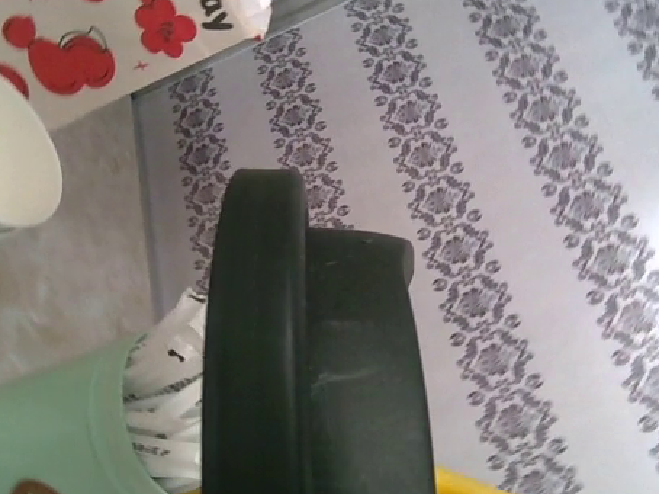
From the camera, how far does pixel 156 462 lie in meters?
0.288

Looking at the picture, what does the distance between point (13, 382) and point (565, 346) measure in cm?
45.4

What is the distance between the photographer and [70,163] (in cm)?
59.3

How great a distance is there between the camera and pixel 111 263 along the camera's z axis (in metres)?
0.598

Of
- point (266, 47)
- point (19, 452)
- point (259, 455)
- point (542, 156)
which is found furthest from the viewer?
point (266, 47)

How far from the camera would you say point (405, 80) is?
0.688m

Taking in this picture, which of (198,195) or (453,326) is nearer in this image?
(453,326)

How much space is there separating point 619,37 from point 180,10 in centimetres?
46.9

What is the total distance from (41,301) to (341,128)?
384mm

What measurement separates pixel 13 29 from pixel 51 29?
0.088 feet

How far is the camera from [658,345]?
502mm

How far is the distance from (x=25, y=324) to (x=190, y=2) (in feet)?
0.925

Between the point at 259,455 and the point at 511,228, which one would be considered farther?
the point at 511,228

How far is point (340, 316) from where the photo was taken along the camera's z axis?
0.060 meters

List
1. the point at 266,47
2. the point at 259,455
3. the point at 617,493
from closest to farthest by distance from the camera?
the point at 259,455
the point at 617,493
the point at 266,47

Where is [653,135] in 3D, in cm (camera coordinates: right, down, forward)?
(32.2, -11.0, 56.5)

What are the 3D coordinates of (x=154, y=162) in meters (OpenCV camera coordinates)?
(-0.229, -0.111, 0.757)

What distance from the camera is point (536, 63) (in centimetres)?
63.6

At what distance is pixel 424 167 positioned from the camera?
641mm

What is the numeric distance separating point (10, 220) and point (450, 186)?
455 mm

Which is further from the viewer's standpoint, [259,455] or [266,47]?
[266,47]

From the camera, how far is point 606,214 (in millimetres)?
556

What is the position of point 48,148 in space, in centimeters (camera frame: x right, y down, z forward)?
(-15.3, -5.3, 31.4)
